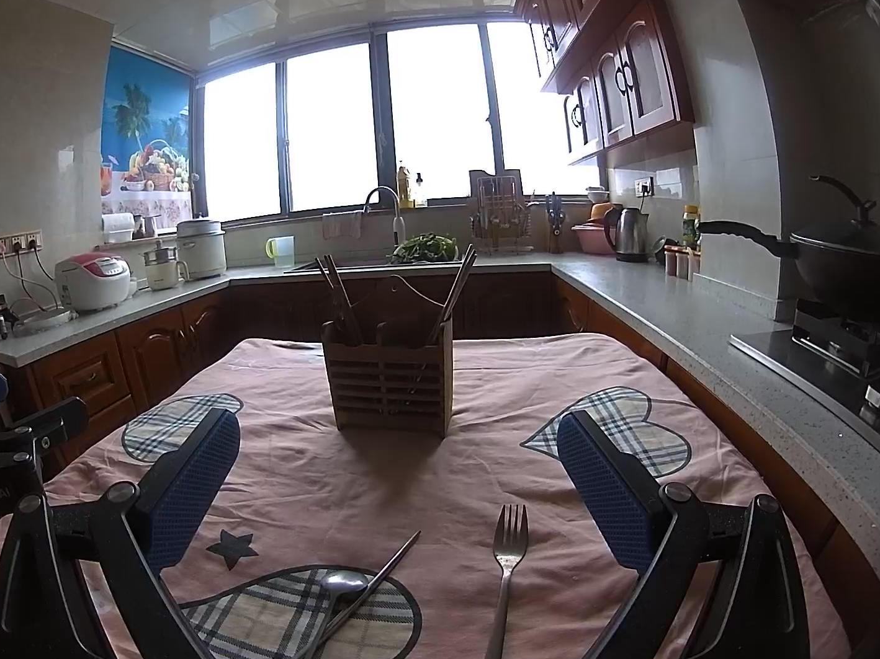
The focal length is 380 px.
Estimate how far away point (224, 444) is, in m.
0.092
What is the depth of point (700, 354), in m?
0.427
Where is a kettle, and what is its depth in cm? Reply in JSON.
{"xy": [630, 245], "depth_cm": 134.0}
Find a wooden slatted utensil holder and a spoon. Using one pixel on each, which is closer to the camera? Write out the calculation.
Wooden slatted utensil holder: at (382, 385), depth ≈ 43.8 cm
Spoon: at (344, 584), depth ≈ 22.5 cm
Compare the depths: 22.5 < 43.8
Closer: spoon
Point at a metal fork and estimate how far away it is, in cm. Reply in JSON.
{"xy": [513, 530], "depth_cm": 26.3}
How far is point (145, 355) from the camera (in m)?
1.134
